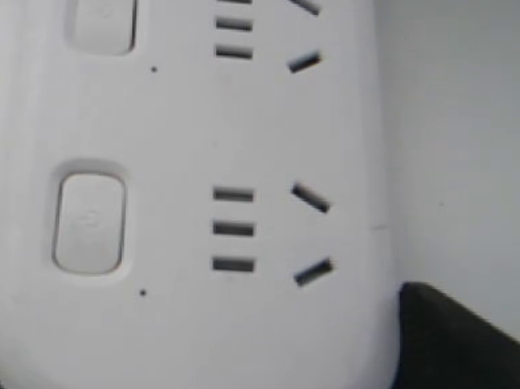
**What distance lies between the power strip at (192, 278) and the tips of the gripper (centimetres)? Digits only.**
1.7

